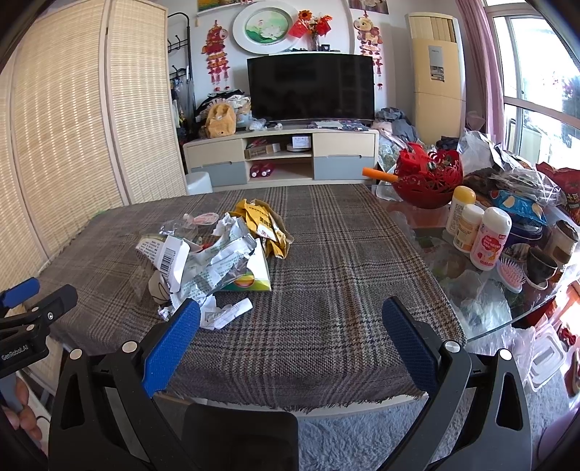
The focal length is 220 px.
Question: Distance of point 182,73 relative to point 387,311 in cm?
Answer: Around 241.2 centimeters.

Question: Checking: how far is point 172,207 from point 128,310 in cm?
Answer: Around 40.0 centimeters.

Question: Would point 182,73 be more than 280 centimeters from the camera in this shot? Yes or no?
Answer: No.

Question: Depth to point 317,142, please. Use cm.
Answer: Around 147.0 centimeters.

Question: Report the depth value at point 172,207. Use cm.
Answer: Around 59.5 centimeters.

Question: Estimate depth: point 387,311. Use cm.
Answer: Around 10.1 centimeters.

